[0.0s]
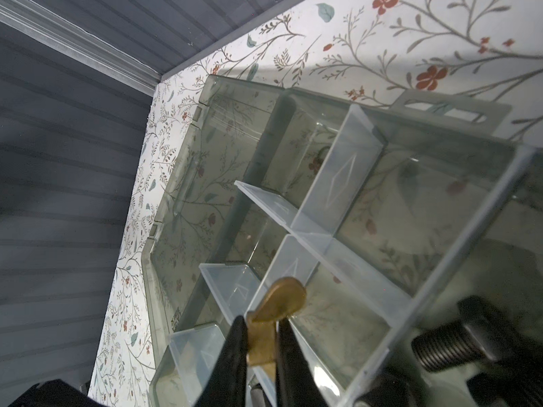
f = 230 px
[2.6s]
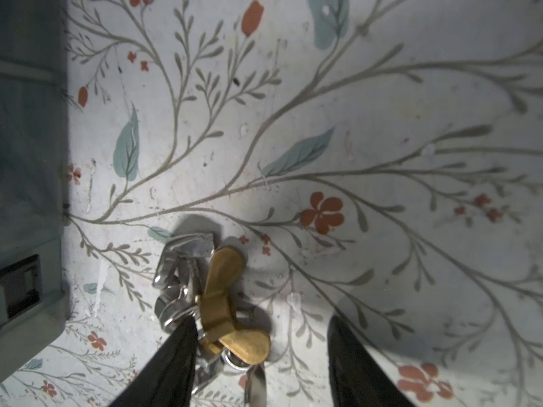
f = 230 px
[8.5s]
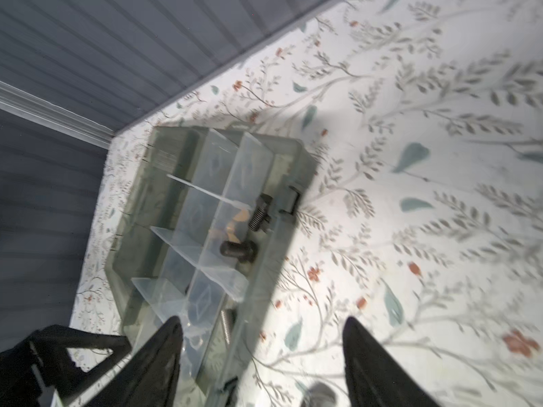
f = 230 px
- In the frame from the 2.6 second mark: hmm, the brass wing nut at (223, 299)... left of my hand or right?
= left
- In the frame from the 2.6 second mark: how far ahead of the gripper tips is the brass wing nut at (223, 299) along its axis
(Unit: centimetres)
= 0.6
